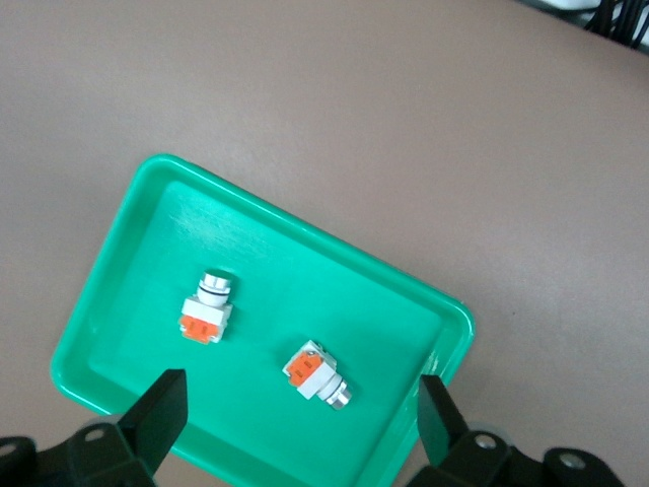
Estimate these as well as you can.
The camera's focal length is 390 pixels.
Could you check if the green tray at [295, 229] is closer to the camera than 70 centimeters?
Yep
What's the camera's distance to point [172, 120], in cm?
36.7 centimeters
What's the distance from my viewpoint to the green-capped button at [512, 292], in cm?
No green-capped button visible
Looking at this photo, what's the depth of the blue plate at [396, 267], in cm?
Blue plate not visible
